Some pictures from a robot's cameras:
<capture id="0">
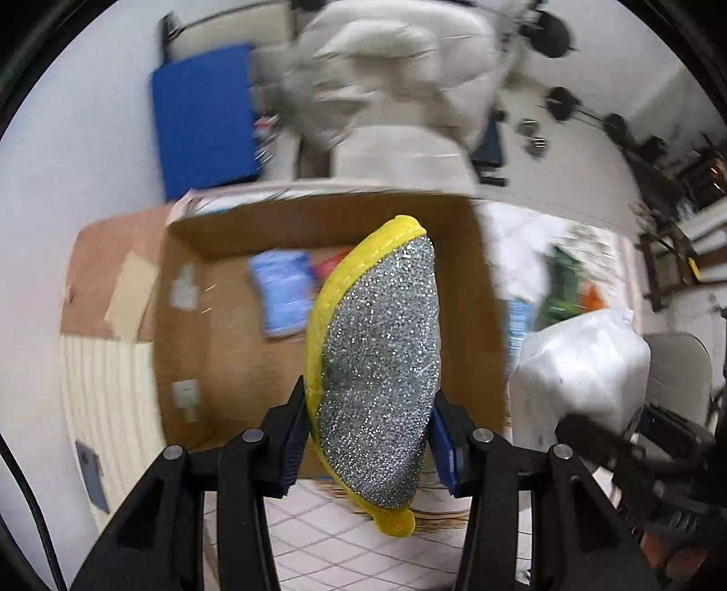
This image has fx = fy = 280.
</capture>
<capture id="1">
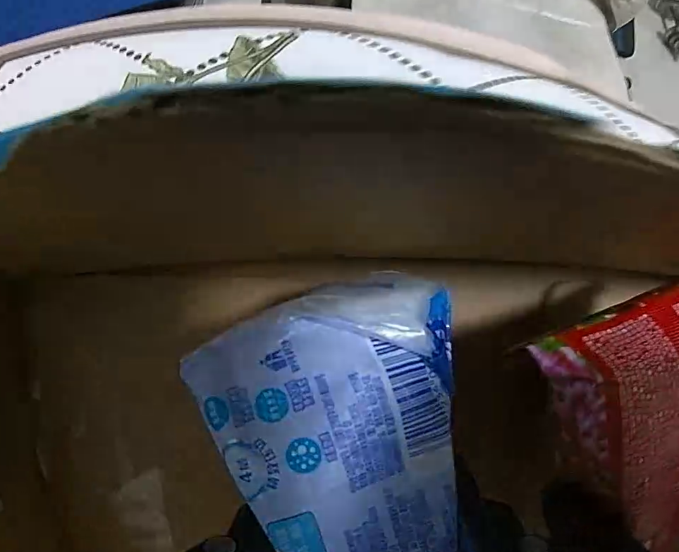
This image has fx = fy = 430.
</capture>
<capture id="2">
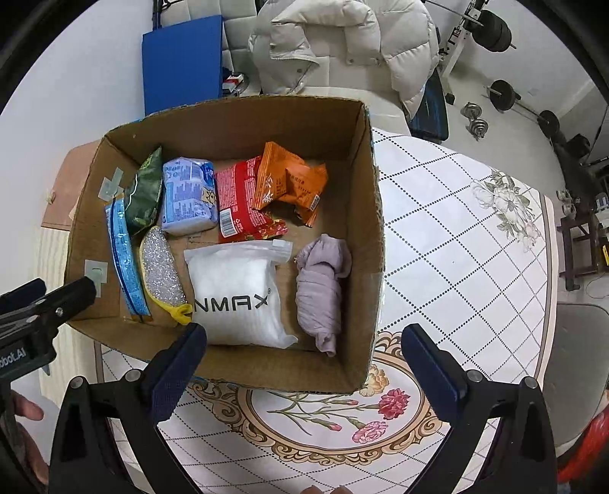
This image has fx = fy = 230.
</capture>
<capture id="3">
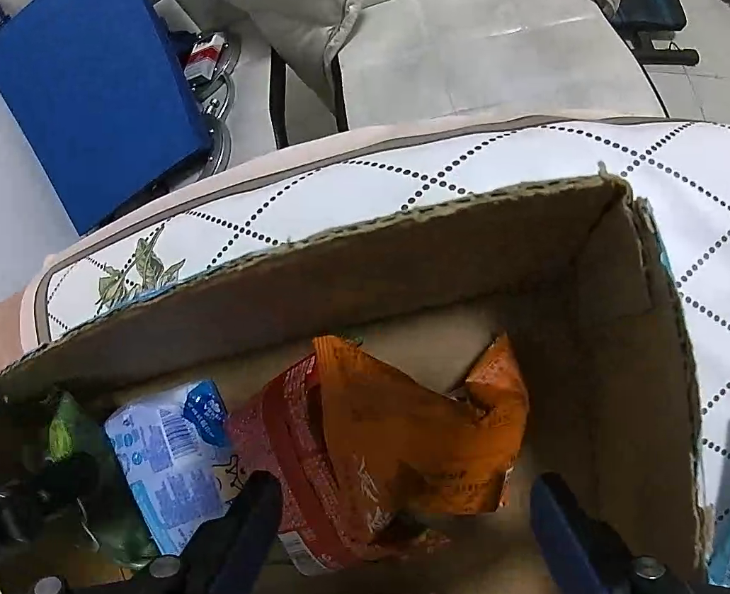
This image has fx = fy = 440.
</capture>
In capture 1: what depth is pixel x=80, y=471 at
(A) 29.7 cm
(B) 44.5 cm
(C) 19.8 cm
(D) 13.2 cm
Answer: D
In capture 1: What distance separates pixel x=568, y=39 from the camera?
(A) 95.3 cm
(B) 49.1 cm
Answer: B
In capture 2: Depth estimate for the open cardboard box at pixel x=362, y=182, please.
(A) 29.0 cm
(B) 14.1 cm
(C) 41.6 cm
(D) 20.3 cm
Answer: D
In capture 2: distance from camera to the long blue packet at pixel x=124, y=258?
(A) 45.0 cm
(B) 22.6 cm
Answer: B
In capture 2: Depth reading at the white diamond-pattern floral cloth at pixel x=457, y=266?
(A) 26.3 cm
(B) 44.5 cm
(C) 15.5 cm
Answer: A
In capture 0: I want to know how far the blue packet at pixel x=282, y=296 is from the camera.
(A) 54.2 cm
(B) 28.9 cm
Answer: B
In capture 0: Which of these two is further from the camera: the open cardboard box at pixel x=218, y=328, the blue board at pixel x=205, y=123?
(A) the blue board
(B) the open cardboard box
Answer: A
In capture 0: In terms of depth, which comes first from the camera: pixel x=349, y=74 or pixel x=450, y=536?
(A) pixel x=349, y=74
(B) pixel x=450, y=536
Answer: B
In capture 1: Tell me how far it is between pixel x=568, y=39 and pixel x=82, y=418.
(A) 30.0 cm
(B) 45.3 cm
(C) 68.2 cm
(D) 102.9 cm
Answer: C
